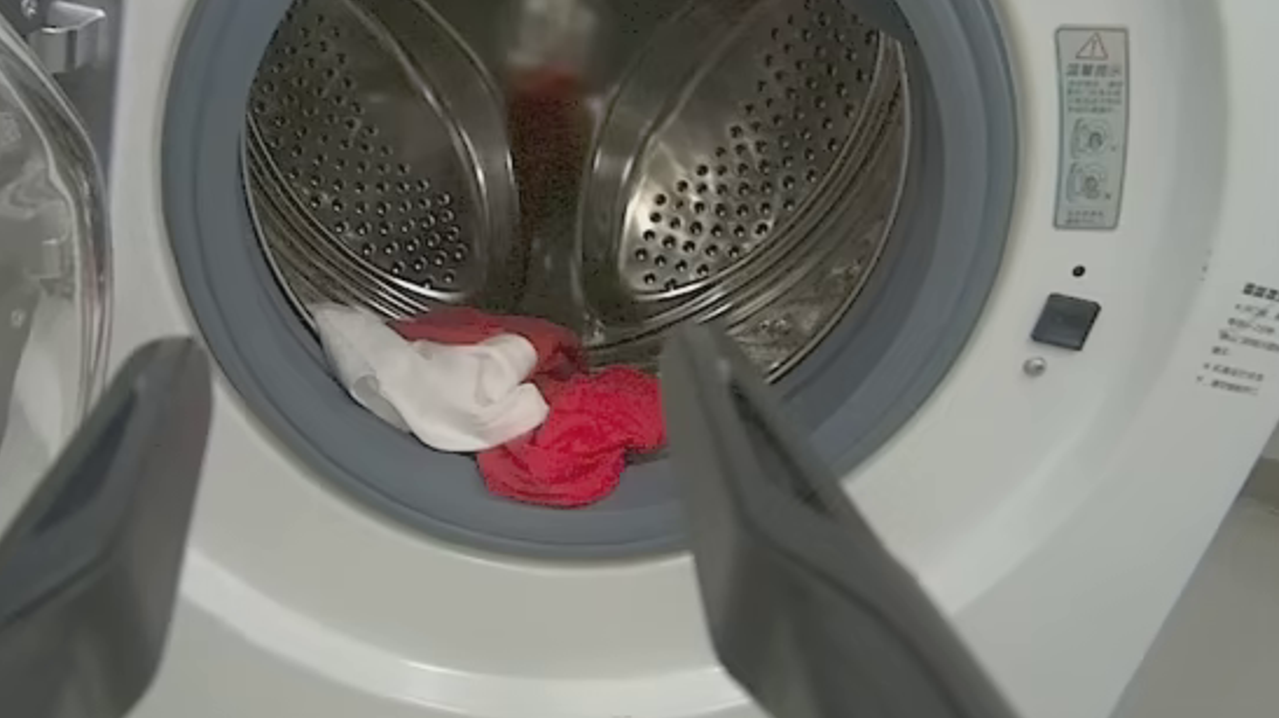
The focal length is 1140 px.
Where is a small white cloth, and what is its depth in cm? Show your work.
Pixel: (454, 394)
Endpoints: (335, 368), (545, 403)
Size in pixels = √((545 - 335)² + (403 - 368)²) = 213 px
Real size ≈ 10.3 cm
Depth = focal length · real size / size in pixels = 1140 · 10.3 / 213 = 55.1 cm
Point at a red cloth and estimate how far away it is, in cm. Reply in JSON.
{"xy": [557, 468], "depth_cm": 51.9}
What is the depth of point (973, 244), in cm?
44.7
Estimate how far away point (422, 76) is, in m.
0.803
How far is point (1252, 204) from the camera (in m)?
0.421
